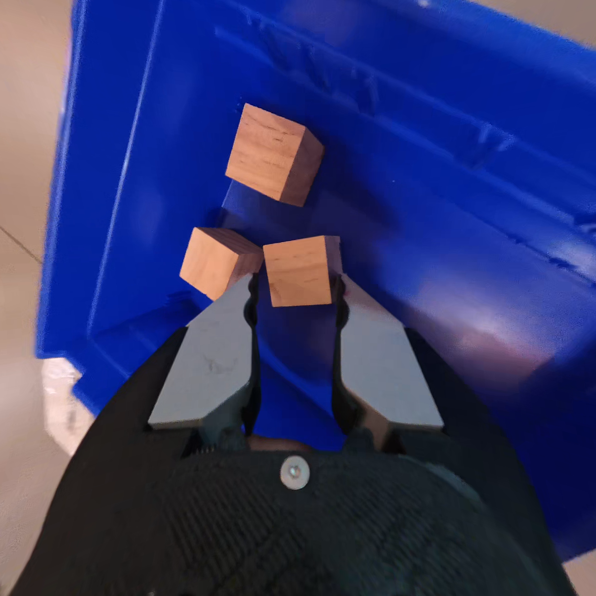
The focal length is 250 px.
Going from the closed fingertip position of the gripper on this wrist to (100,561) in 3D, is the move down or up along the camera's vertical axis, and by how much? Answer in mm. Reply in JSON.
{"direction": "down", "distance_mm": 56}

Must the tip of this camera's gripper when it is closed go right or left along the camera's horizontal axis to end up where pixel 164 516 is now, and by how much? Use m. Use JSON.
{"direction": "left", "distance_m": 0.023}

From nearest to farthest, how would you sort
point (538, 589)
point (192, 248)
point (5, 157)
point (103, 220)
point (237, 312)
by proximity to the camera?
point (538, 589), point (237, 312), point (103, 220), point (192, 248), point (5, 157)

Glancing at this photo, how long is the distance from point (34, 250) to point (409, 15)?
434mm

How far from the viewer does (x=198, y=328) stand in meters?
0.091

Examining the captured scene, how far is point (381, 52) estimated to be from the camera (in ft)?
0.239

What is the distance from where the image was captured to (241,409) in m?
0.070

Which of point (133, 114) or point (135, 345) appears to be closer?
point (133, 114)

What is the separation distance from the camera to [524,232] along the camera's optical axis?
123 mm

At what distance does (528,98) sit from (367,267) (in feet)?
0.372

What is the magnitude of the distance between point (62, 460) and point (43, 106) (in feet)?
1.675

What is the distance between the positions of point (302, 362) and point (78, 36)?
20.5 centimetres

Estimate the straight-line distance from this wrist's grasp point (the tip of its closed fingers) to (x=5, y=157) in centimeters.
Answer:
39.7

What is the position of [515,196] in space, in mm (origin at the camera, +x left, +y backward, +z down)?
(-86, -99, -40)

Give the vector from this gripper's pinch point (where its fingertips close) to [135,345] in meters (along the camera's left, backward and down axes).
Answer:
(0.120, -0.033, 0.049)

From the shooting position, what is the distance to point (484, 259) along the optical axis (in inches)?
5.70

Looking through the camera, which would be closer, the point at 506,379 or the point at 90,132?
the point at 90,132

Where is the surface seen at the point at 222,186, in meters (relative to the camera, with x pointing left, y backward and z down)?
(0.056, -0.187, -0.084)

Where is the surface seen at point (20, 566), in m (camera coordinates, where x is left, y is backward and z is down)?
(0.719, -0.647, 0.695)

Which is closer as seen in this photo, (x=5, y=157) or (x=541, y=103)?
(x=541, y=103)

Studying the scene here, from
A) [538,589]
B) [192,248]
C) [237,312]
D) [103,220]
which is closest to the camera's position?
[538,589]

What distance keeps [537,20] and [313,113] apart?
4.35 inches

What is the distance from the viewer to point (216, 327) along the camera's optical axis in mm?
92

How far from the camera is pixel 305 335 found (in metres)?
0.199

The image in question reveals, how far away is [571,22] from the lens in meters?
0.114

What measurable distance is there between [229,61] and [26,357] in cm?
49.9

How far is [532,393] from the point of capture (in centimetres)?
15.2
